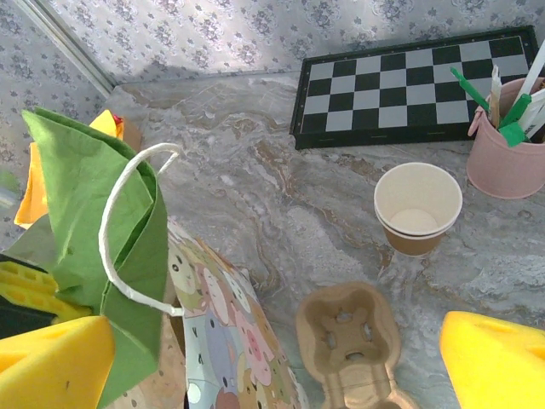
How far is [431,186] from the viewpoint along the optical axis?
15.21 inches

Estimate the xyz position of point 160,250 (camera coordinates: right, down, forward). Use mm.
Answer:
(-64, 25, 187)

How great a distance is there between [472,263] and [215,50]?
0.620 metres

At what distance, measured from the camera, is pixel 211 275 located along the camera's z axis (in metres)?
0.273

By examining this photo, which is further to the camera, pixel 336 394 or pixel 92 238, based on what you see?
pixel 336 394

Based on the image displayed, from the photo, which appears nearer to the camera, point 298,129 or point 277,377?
point 277,377

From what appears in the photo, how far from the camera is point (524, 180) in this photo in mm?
387

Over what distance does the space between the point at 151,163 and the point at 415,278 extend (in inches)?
20.69

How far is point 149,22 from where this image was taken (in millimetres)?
687

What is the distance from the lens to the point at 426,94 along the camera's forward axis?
1.626 feet

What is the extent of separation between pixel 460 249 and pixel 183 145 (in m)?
0.516

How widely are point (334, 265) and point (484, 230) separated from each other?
193 mm

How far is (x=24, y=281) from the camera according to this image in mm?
205

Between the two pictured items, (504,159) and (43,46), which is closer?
(504,159)

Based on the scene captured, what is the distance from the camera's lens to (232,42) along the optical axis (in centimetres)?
67.4

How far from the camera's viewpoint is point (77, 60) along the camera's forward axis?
0.810m

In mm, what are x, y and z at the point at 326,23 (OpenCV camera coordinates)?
(94, -321, 584)

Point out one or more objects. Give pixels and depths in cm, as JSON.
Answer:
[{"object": "tabletop", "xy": [255, 179], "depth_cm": 56.7}, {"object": "cup tray", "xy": [347, 336], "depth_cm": 40.0}, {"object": "coffee cup", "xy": [418, 213], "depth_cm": 43.3}]
